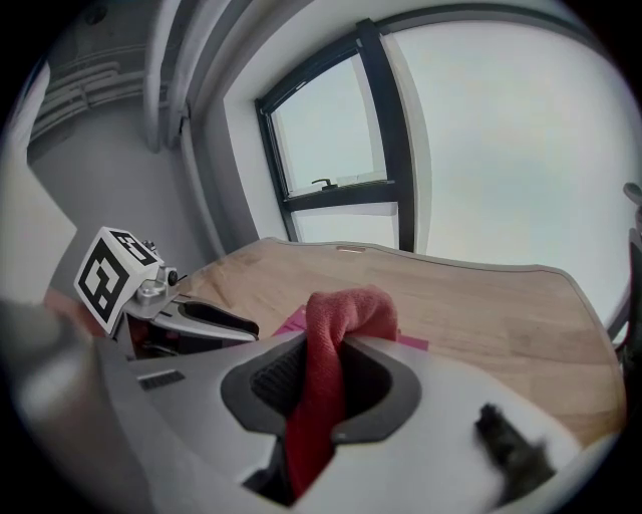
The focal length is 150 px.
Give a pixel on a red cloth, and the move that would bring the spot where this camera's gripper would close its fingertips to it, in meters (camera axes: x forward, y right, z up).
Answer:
(341,311), offset (-0.009, 0.020, 0.015)

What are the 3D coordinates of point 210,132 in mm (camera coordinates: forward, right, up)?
(949, -1005, 1106)

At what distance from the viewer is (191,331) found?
4.01 inches

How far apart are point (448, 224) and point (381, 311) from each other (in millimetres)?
773

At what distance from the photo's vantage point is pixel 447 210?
575 mm

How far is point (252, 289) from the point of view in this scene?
0.41 metres

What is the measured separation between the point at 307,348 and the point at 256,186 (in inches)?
46.51

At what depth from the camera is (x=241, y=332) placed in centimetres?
13.5

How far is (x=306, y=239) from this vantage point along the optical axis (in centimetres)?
130.1

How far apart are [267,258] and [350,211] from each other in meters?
0.57

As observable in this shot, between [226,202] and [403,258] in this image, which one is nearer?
[403,258]

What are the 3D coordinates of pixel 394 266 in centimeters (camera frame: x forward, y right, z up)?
(36.1, 18.3, -2.9)

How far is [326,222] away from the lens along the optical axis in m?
1.07

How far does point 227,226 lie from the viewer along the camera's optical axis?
4.722 feet

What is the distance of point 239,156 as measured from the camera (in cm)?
87.4

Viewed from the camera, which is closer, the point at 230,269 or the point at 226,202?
the point at 230,269

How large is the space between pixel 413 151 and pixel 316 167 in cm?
61.4

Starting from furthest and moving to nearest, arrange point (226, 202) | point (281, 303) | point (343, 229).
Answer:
point (226, 202), point (343, 229), point (281, 303)
